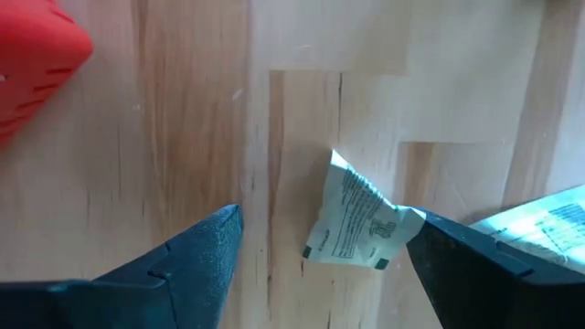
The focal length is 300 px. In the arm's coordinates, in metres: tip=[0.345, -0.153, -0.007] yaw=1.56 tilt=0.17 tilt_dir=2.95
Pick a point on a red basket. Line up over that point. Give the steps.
Red basket: at (46, 45)
Where the gripper would land: (326, 216)
Gap right in the image: about -0.077 m
Gap up in the image: about 0.055 m
Image right, in the arm's axes = (cos(yaw), sin(yaw)) = (cos(1.56), sin(1.56)) = (0.011, 1.000)
Image up, in the arm's axes = (-sin(yaw), cos(yaw)) = (-1.000, 0.011)
Move = gap right * image right + gap up * image up = -0.077 * (0.011, 1.000) + 0.055 * (-1.000, 0.011) = (-0.056, -0.076) m
Goal = tip + move = (0.345, -0.153) + (-0.056, -0.076) = (0.289, -0.229) m
Distance to move = sqrt((-0.056)^2 + (-0.076)^2) = 0.094 m
Lined up to begin with (within 0.02 m)? 0.094 >= 0.02, so no
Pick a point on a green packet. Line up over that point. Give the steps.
Green packet: at (364, 228)
Where the gripper would land: (326, 216)
Gap right in the image: about 0.012 m
Gap up in the image: about -0.002 m
Image right, in the arm's axes = (cos(yaw), sin(yaw)) = (cos(1.56), sin(1.56)) = (0.011, 1.000)
Image up, in the arm's axes = (-sin(yaw), cos(yaw)) = (-1.000, 0.011)
Move = gap right * image right + gap up * image up = 0.012 * (0.011, 1.000) + (-0.002) * (-1.000, 0.011) = (0.002, 0.012) m
Goal = tip + move = (0.345, -0.153) + (0.002, 0.012) = (0.347, -0.141) m
Distance to move = sqrt(0.002^2 + 0.012^2) = 0.012 m
Lined up to begin with (within 0.02 m)? 0.012 < 0.02, so yes
